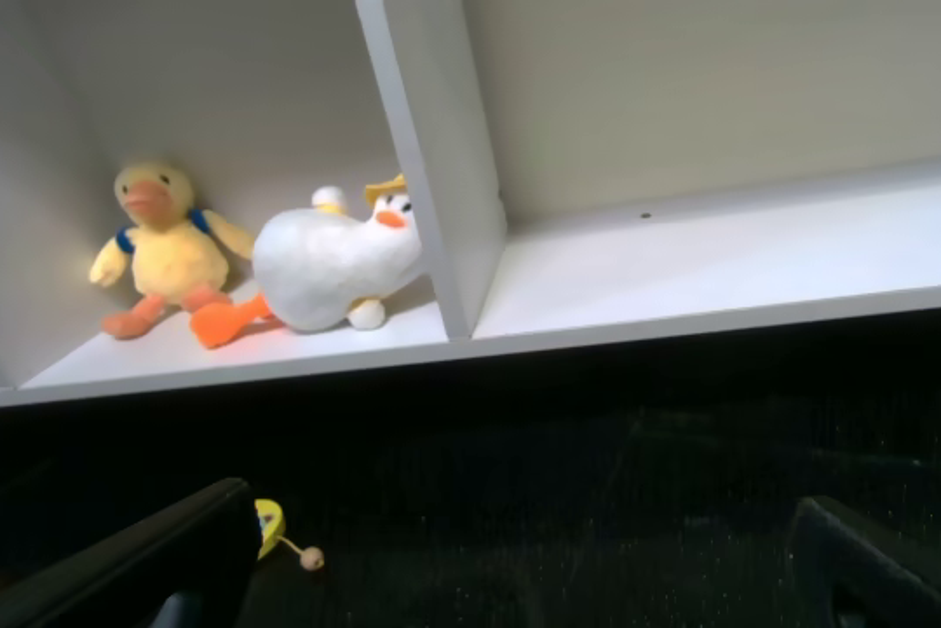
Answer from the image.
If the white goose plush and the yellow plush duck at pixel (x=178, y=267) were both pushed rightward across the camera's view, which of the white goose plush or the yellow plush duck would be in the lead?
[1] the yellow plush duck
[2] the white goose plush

2

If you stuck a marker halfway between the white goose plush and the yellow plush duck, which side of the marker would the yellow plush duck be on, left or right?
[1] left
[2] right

1

